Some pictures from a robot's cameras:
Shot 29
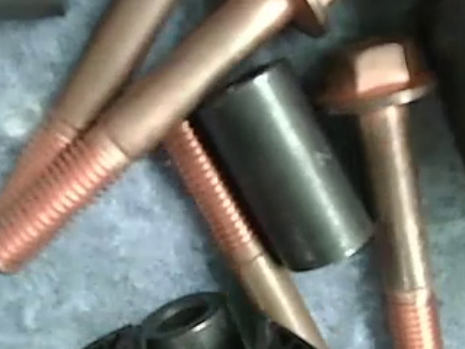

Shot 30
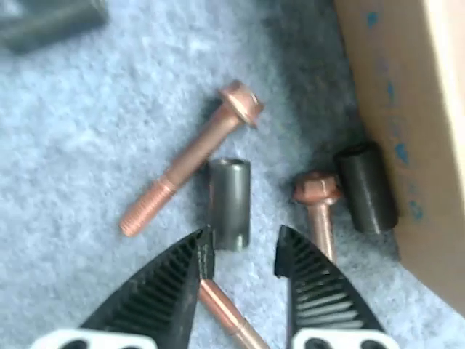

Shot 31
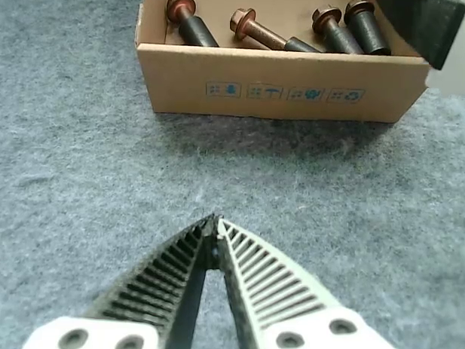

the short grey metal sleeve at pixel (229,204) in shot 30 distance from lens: 125 millimeters
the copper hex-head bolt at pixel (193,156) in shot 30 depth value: 126 millimeters
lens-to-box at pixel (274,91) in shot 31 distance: 183 millimeters
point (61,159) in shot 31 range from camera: 189 millimeters
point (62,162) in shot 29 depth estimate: 107 millimeters
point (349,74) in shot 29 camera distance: 106 millimeters
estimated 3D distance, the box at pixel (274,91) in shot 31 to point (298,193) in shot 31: 57 millimeters
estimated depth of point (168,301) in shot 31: 88 millimeters
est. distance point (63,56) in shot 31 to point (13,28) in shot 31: 45 millimeters
